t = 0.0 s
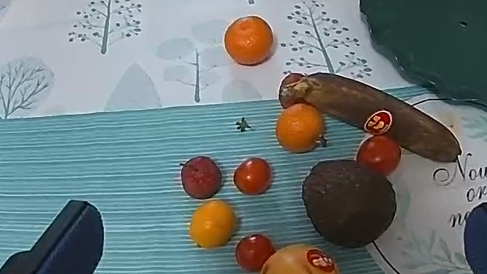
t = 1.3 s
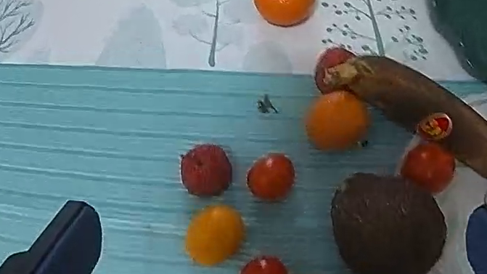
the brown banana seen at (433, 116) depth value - 27.6 cm
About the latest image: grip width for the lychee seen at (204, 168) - 3.1 cm
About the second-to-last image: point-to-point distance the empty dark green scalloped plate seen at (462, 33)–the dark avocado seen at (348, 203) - 26.0 cm
